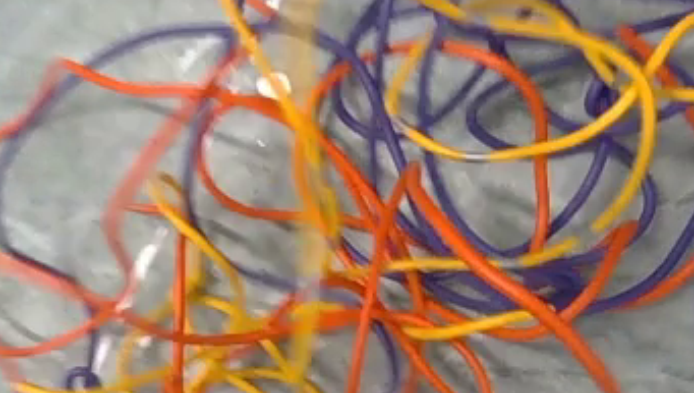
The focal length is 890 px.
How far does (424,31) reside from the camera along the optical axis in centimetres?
17.8

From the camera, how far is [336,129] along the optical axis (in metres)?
0.181

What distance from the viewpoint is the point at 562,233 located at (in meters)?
0.168

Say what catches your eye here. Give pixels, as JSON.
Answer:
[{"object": "cables", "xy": [314, 259]}]

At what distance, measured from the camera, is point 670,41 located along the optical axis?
16.1cm

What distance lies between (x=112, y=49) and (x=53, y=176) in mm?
32

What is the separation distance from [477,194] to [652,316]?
37 mm

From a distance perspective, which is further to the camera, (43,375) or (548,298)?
(43,375)

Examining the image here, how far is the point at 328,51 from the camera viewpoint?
0.183 metres

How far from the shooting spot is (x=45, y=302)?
7.74 inches

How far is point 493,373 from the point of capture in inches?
6.61

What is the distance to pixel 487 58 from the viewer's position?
0.174 m

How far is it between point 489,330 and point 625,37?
0.055 metres

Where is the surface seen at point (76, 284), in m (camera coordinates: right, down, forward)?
(-0.062, 0.020, 0.195)

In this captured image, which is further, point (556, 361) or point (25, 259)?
point (25, 259)

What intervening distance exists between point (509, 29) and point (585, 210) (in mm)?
36

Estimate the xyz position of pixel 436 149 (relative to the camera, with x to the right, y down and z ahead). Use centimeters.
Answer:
(1.6, -0.8, 17.1)

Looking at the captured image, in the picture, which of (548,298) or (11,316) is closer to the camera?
(548,298)
